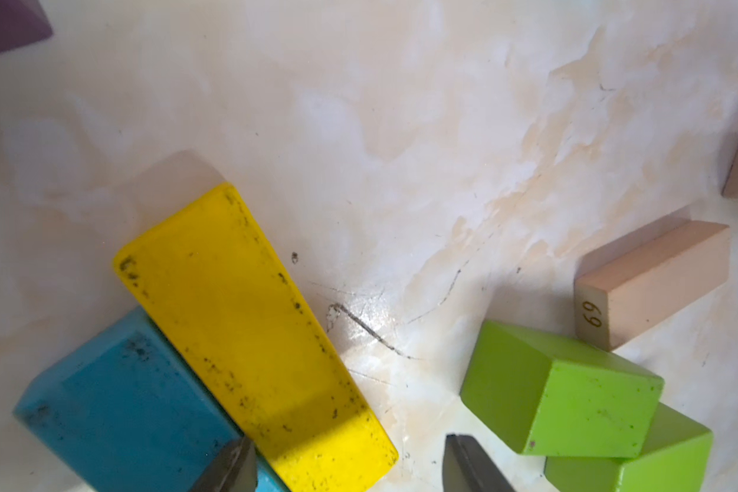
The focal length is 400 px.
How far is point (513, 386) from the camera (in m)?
0.12
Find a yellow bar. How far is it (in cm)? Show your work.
Position in the image: (205, 274)
Opposite edges: (212, 394), (318, 323)
Span in pixels = sqrt((318 - 212)^2 + (394 - 323)^2) = 128 px
Physical span ≈ 2.9 cm
Distance = focal length * physical span / span in pixels = 400 * 2.9 / 128 = 9.1 cm
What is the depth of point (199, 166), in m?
0.10
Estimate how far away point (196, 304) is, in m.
0.09
